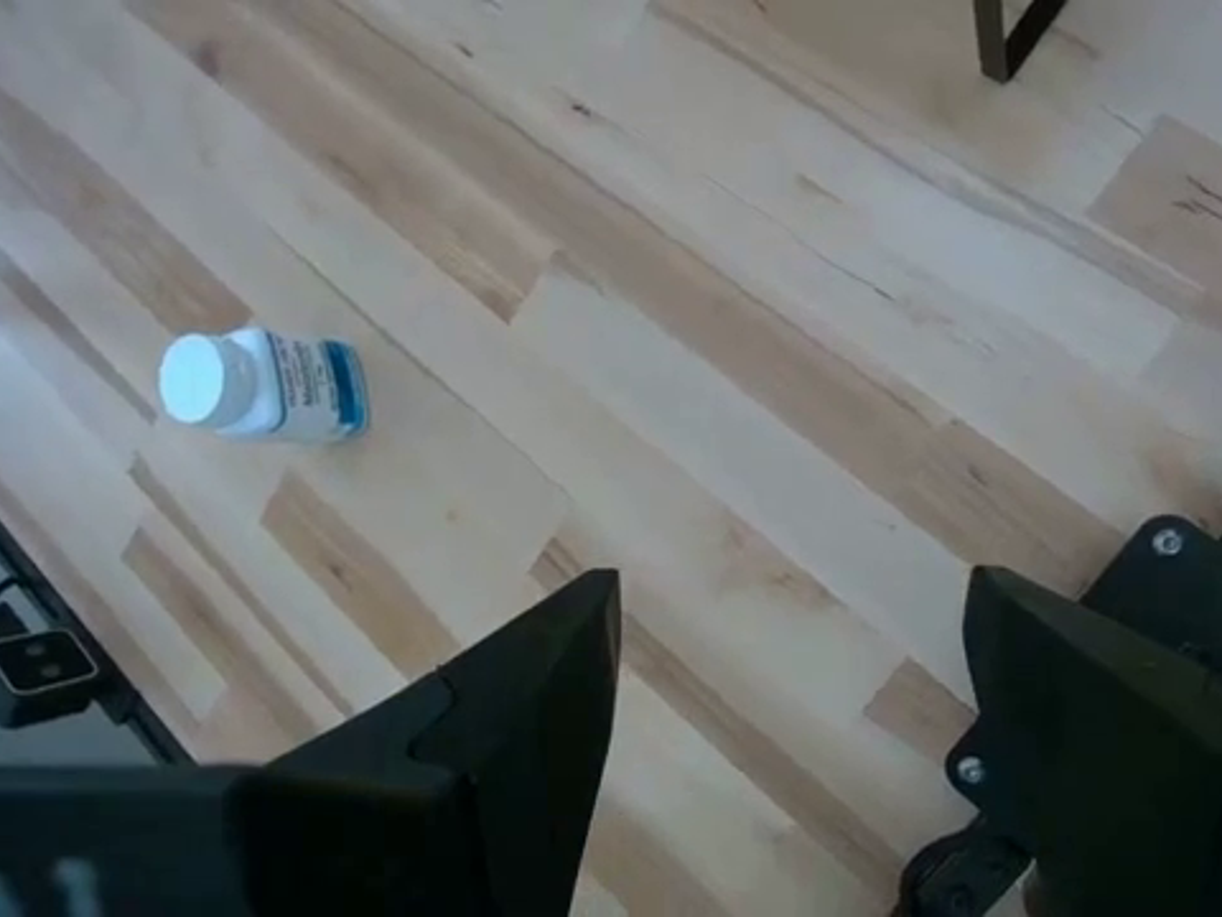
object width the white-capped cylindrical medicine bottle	4.9 cm.
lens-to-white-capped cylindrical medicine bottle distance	36.5 cm.
